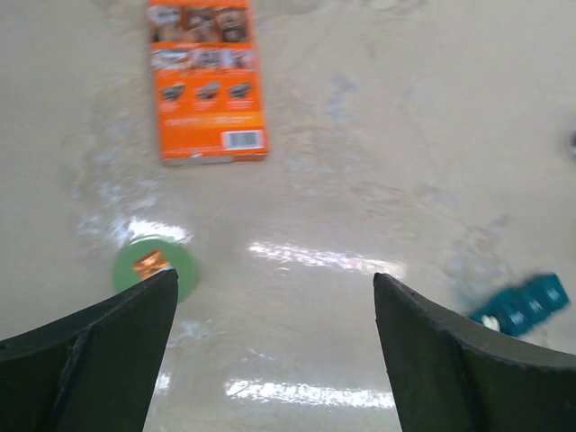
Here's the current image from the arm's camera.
| the green lid from gripper fingertips | 20.5 centimetres |
